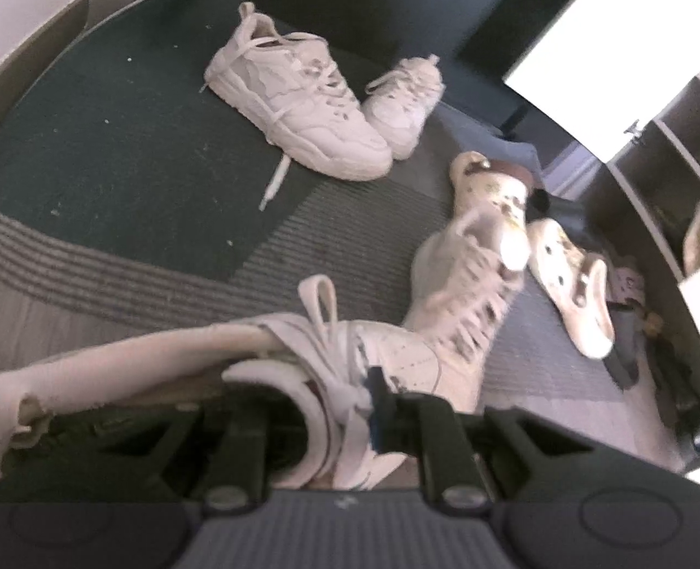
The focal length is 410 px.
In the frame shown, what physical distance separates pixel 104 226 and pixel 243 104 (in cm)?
25.2

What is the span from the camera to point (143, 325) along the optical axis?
0.28m

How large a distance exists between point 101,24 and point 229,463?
1.986ft

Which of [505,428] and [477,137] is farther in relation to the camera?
[477,137]

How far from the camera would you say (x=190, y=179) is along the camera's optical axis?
38.2cm

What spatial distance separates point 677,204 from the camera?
84.0 cm

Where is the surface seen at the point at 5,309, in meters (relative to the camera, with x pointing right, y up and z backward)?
(-0.260, -0.019, -0.222)

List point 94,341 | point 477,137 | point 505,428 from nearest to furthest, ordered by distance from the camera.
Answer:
point 505,428, point 94,341, point 477,137

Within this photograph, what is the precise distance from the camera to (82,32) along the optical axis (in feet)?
1.35

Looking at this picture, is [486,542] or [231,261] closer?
[486,542]

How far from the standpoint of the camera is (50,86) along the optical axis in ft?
1.11

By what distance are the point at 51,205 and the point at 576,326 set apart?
0.71 meters

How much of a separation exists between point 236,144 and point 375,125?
0.20 m

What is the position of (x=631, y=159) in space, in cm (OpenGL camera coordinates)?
(70.9, 31.3, -80.2)

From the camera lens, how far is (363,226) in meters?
0.48

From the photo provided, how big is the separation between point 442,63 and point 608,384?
76.4 cm

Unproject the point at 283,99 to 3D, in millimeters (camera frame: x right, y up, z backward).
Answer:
(-81, 222, -446)

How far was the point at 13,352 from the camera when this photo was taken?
0.21 metres

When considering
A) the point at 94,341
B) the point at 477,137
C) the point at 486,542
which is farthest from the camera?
the point at 477,137

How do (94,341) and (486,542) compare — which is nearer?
(486,542)

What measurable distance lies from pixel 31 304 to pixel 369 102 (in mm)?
508

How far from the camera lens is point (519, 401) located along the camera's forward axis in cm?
45.5

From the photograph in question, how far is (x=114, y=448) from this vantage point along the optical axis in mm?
69
